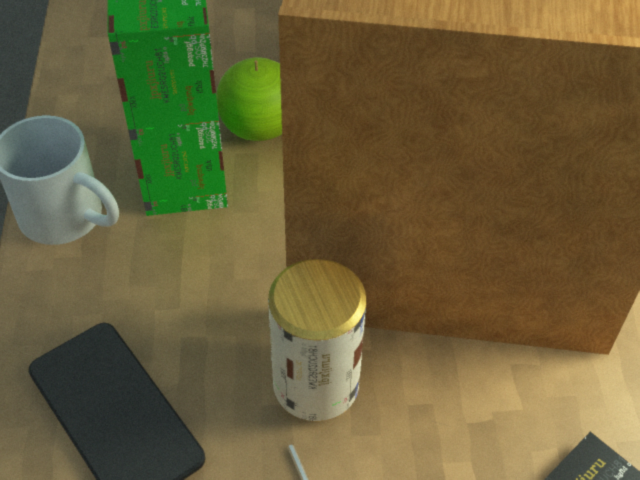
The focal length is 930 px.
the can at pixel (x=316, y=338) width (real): 0.06m
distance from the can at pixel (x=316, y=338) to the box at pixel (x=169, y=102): 0.24m
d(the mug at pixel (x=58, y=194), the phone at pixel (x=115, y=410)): 0.19m
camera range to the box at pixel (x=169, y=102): 0.72m
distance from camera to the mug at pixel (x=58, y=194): 0.76m
